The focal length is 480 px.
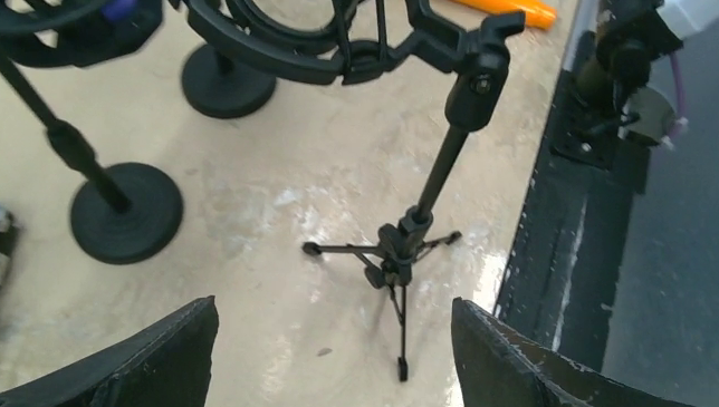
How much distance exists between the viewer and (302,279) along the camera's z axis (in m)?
0.475

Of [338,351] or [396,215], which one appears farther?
[396,215]

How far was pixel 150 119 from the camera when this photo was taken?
0.541 m

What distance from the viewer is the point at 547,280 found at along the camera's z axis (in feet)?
1.604

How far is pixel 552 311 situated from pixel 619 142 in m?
0.230

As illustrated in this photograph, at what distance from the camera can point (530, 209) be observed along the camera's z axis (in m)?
0.525

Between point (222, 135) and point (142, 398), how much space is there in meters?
0.474

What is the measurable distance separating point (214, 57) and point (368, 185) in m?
0.221

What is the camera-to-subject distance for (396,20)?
0.629 m

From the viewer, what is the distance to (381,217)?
51.0 centimetres

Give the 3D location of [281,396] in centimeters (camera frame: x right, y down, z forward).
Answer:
(-7.1, 17.6, 42.6)

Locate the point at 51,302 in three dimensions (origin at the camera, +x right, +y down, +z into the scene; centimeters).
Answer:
(-29.2, 9.4, 44.6)

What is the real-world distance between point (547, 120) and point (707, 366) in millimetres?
310

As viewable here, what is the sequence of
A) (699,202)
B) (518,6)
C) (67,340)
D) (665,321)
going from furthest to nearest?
1. (518,6)
2. (699,202)
3. (665,321)
4. (67,340)

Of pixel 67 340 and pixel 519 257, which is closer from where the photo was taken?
pixel 67 340

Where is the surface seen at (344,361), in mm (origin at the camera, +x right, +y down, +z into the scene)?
(-14, 149, 443)

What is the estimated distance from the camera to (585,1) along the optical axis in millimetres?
674

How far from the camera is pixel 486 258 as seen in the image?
0.499 m

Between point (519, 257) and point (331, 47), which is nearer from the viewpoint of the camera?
point (331, 47)

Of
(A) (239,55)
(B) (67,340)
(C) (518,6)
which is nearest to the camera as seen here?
(A) (239,55)

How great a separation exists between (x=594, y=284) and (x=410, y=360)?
20.8 cm

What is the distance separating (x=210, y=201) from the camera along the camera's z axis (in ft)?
1.653

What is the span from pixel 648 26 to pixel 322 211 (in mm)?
360
